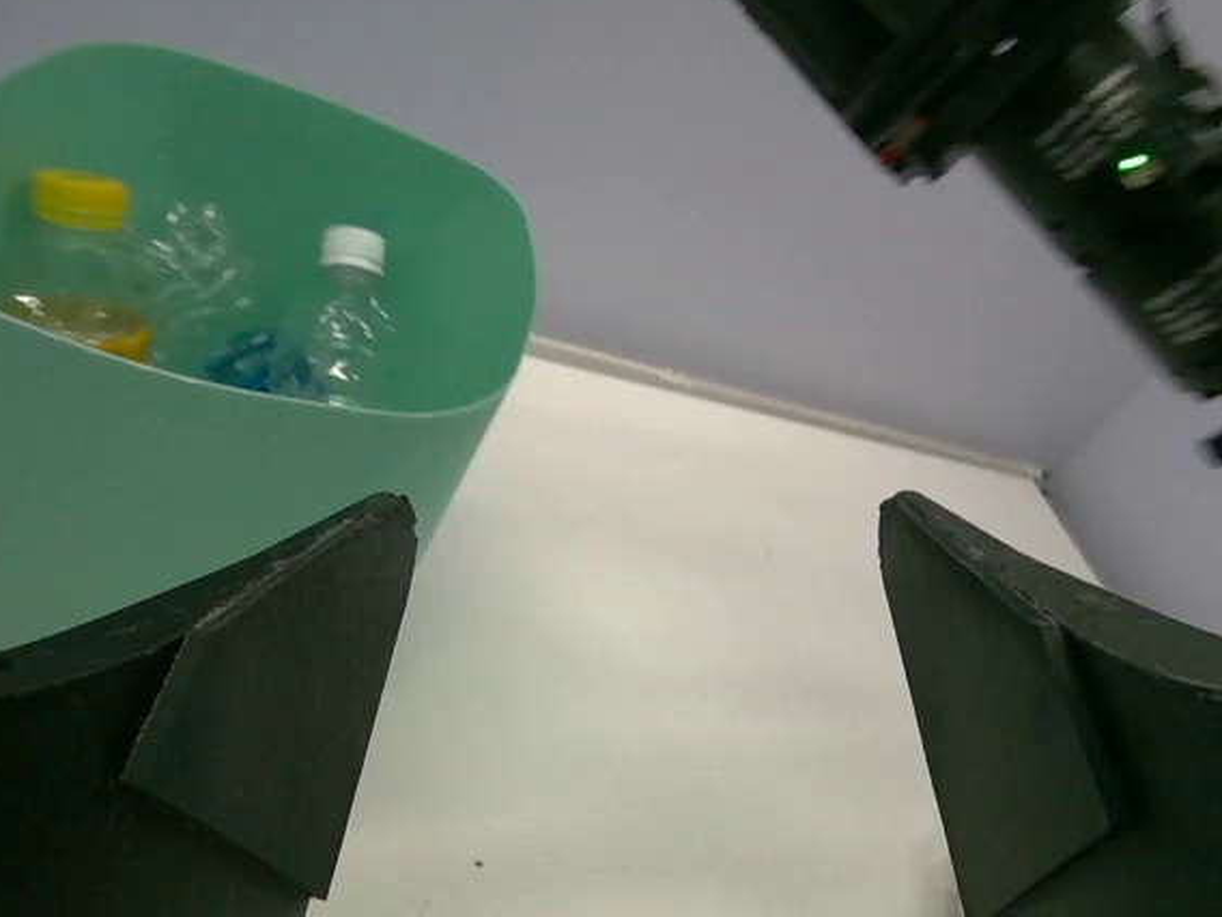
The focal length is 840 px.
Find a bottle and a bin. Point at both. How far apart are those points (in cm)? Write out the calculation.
Bottle: pixel (336, 334), depth ~ 42.0 cm
Bin: pixel (136, 481), depth ~ 26.6 cm
Difference across the image ~ 6.1 cm
Depth difference = 42.0 - 26.6 = 15.4 cm
Straight-line distance = sqrt(difference across the image**2 + depth difference**2) = sqrt(6.1**2 + 15.4**2) = 16.6 cm
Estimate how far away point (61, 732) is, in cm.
6.5
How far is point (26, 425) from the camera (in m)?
0.254
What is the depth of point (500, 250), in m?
0.406
